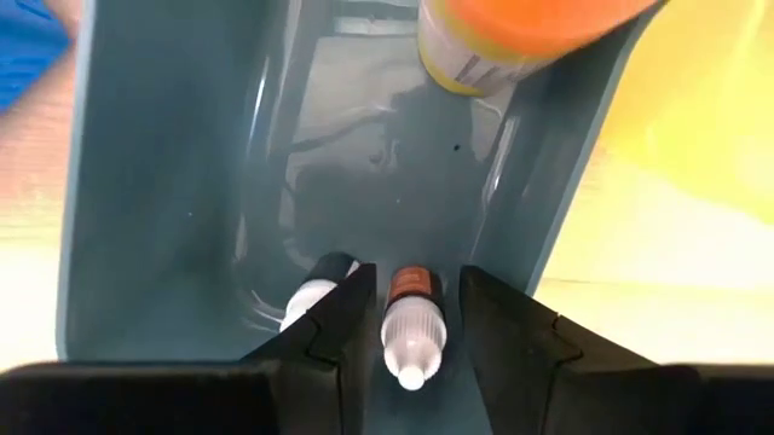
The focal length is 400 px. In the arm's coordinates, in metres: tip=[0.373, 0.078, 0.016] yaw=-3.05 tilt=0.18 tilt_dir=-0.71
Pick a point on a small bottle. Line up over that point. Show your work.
Small bottle: pixel (413, 326)
Going straight down, the gripper lands at: (423, 283)
Error right in the picture ≈ -0.001 m
Error up in the picture ≈ -0.004 m
Picture right, in the arm's axes = (cos(yaw), sin(yaw)) = (cos(-3.05), sin(-3.05)) = (-0.996, -0.091)
Picture up, in the arm's axes = (-sin(yaw), cos(yaw)) = (0.091, -0.996)
Move = error right × picture right + error up × picture up = -0.001 × (-0.996, -0.091) + (-0.004) × (0.091, -0.996) = (0.001, 0.004) m
Target = tip + move = (0.373, 0.078) + (0.001, 0.004) = (0.374, 0.082) m
Length of the move = √(0.001² + 0.004²) = 0.004 m
Already lined up (within 0.02 m)? 0.004 < 0.02, so yes
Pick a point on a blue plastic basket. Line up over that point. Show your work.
Blue plastic basket: pixel (33, 35)
Going straight down, the gripper lands at: (423, 283)
Error right in the picture ≈ -0.118 m
Error up in the picture ≈ 0.068 m
Picture right, in the arm's axes = (cos(yaw), sin(yaw)) = (cos(-3.05), sin(-3.05)) = (-0.996, -0.091)
Picture up, in the arm's axes = (-sin(yaw), cos(yaw)) = (0.091, -0.996)
Move = error right × picture right + error up × picture up = -0.118 × (-0.996, -0.091) + 0.068 × (0.091, -0.996) = (0.124, -0.057) m
Target = tip + move = (0.373, 0.078) + (0.124, -0.057) = (0.497, 0.021) m
Length of the move = √(0.124² + (-0.057)²) = 0.136 m
Already lined up (within 0.02 m)? 0.136 ≥ 0.02, so no
